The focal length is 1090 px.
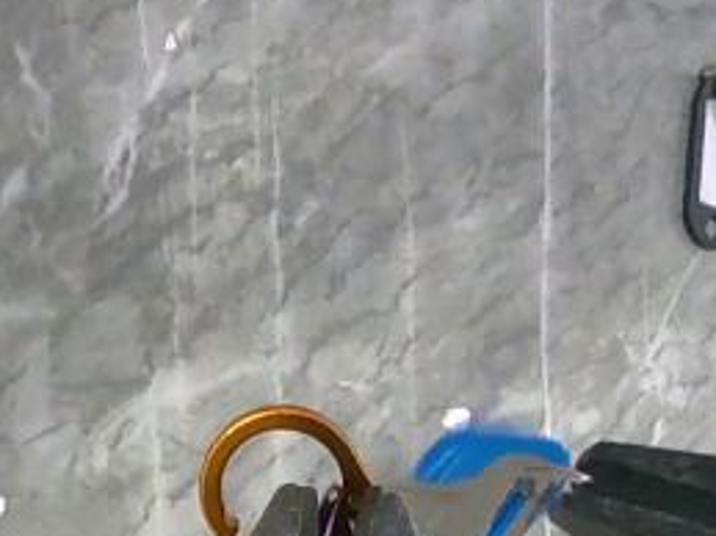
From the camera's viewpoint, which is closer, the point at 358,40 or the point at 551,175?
the point at 358,40

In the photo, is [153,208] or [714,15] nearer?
[153,208]

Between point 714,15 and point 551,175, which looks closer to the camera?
point 551,175

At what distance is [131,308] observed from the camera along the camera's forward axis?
0.23 metres

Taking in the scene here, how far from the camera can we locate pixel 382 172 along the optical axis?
259 mm

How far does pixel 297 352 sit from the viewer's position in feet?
0.81

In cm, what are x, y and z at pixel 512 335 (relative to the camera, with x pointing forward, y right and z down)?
(27.4, 3.9, 1.7)

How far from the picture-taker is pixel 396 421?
0.26 metres

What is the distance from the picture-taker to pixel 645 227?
0.966 ft

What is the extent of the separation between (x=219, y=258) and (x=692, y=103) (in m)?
0.14

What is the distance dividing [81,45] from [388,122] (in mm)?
72

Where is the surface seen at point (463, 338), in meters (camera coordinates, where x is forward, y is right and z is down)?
(0.267, 0.026, 0.018)

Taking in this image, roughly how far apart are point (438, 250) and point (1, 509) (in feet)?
0.38

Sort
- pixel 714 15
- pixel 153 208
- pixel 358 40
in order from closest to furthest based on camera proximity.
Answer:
1. pixel 153 208
2. pixel 358 40
3. pixel 714 15

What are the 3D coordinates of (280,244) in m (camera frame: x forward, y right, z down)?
(0.247, -0.017, -0.005)

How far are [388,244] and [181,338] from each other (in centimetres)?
5.5

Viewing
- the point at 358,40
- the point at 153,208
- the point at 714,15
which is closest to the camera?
the point at 153,208

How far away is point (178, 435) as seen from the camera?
9.22 inches

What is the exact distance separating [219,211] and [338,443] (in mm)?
103

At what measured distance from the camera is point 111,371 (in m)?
0.23

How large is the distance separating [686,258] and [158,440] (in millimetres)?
156

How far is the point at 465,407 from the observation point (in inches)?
10.51

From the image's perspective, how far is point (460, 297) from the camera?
26.8 centimetres
